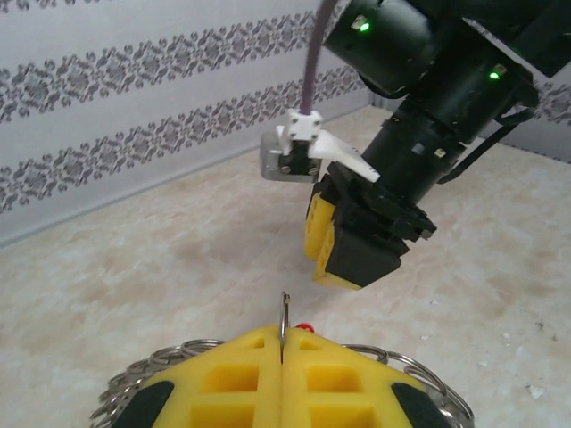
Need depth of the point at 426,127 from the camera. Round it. The camera sees the point at 426,127 at a depth of 23 cm.
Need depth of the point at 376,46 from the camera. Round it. The camera sees the point at 376,46 at a depth of 21 cm.
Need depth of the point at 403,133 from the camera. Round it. The camera sees the point at 403,133 at a depth of 24 cm.
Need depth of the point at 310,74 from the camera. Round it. The camera sees the point at 310,74 at a depth of 21 cm.
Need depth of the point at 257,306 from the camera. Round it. The camera sees the point at 257,306 at a depth of 41 cm.
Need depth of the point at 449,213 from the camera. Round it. The camera sees the point at 449,213 at a depth of 52 cm.
